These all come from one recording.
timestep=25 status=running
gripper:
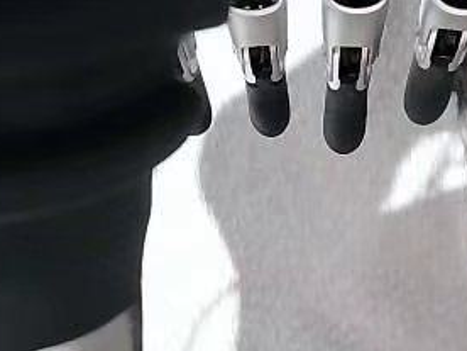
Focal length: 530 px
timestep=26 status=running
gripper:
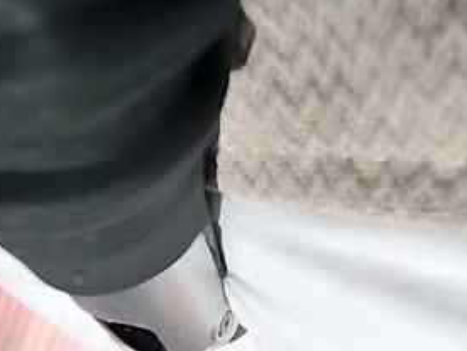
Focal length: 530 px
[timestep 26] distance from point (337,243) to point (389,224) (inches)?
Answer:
0.5 in
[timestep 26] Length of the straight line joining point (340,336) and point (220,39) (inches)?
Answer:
2.5 in
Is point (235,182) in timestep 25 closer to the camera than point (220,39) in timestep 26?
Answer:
no
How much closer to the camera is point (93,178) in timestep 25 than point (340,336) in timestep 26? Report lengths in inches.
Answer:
1.6 in
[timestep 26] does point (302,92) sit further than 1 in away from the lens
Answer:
yes
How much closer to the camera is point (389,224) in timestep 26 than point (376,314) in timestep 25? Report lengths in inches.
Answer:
11.1 in
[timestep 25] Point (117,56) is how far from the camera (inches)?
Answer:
2.5 in
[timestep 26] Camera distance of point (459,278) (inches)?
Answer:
3.0 in
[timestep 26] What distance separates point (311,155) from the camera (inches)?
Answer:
3.1 in
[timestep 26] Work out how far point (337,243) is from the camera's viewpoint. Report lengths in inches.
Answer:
3.4 in
